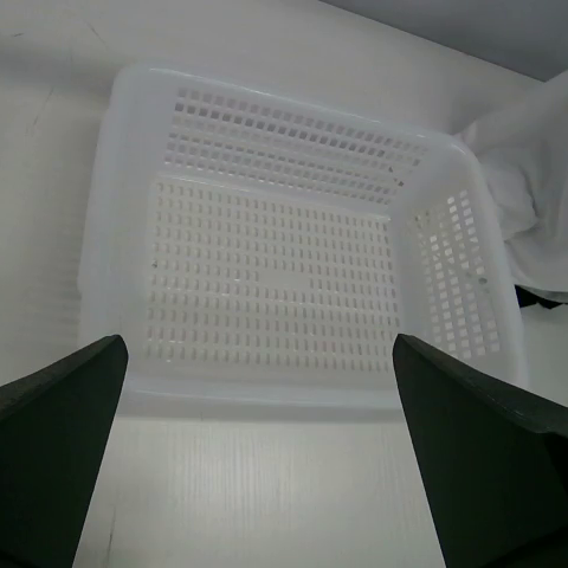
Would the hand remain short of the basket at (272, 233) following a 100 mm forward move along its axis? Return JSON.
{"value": true}

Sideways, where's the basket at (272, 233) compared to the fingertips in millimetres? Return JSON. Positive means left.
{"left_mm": -10}

